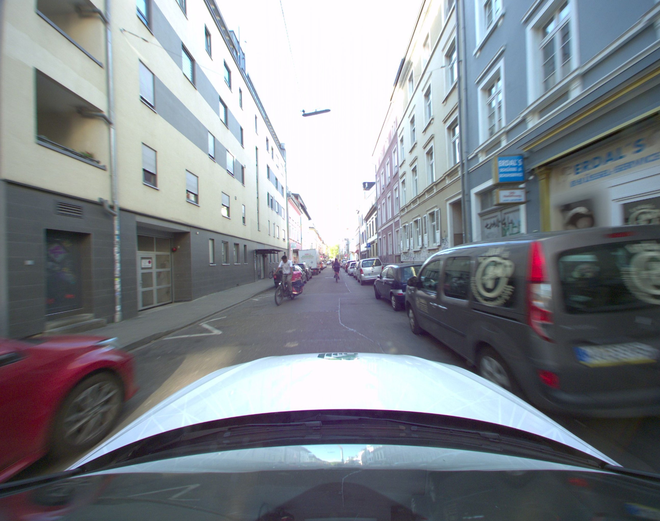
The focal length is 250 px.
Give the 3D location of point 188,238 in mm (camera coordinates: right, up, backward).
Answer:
(-6632, 927, -11188)

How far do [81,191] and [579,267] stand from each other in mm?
9770

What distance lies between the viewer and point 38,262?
5410 mm

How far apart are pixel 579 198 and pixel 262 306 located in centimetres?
1020

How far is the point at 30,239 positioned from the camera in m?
5.25

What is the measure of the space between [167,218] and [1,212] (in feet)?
15.8

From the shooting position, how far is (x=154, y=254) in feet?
33.0

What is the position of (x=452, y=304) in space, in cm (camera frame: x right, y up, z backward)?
(157, -61, -330)

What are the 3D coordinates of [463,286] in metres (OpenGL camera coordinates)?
(1.63, -0.35, -3.13)

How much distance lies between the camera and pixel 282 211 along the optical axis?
31789mm

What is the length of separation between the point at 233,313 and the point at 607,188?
32.8ft

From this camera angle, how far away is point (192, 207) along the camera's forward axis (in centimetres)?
1146

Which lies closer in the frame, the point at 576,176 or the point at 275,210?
the point at 576,176

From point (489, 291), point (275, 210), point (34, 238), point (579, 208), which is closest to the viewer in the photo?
point (489, 291)

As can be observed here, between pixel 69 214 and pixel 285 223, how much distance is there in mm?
27817

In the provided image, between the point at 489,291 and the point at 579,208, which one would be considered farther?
the point at 579,208

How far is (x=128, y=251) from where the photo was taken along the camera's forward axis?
25.5ft

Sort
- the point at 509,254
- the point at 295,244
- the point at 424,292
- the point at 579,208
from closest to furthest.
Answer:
the point at 509,254 → the point at 424,292 → the point at 579,208 → the point at 295,244

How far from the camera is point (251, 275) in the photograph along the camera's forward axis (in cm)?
1910

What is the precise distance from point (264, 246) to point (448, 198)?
16696 millimetres

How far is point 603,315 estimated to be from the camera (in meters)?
2.04

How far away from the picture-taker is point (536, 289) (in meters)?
2.09
